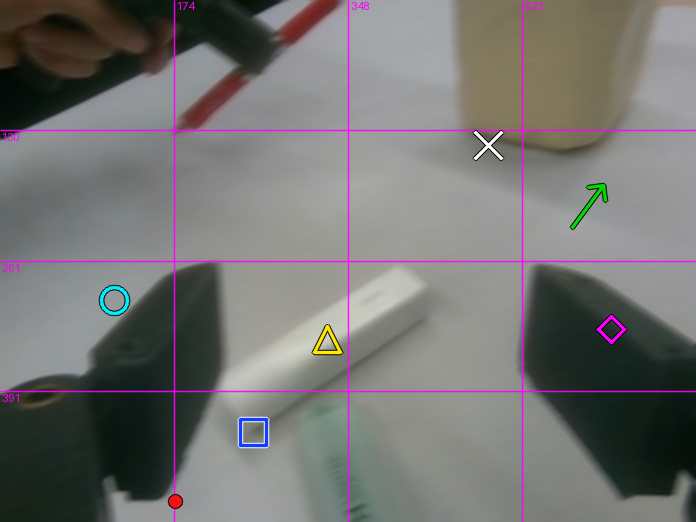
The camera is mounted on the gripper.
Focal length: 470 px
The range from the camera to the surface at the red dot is seventeen centimetres.
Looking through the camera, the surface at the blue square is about eighteen centimetres away.
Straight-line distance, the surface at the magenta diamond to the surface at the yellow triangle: twelve centimetres.
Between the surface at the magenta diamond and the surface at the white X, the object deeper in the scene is the surface at the white X.
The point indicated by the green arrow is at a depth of twenty-four centimetres.
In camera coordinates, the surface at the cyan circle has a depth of twenty-five centimetres.
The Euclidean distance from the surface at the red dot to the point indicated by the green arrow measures twenty-four centimetres.
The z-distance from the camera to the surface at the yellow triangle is eighteen centimetres.
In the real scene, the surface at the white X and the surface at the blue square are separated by twenty-one centimetres, point to point.
